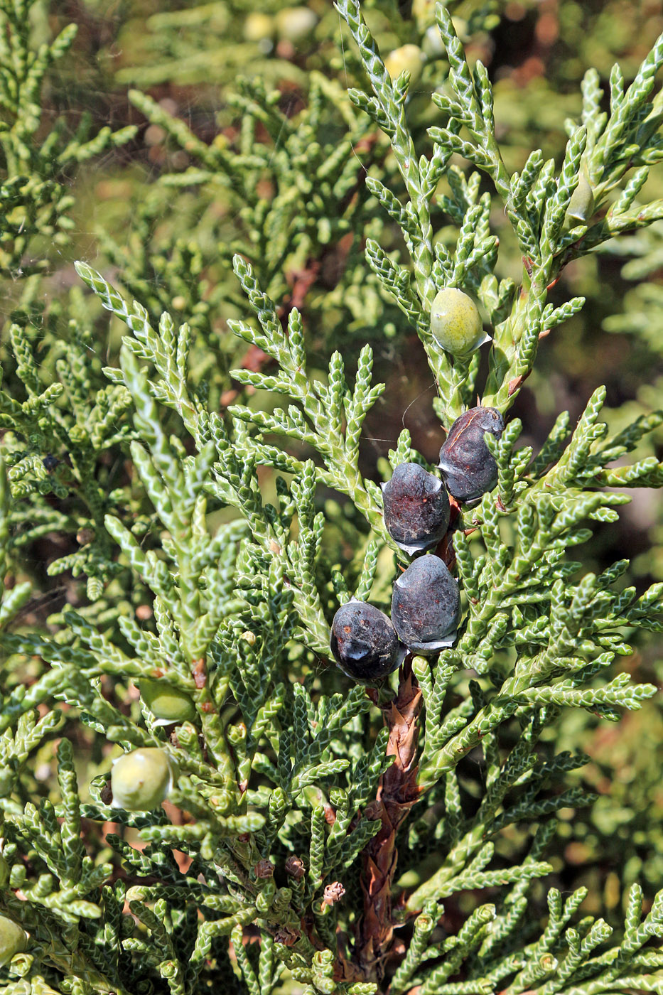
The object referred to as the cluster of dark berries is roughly 1 in long.
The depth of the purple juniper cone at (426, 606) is 3 in.
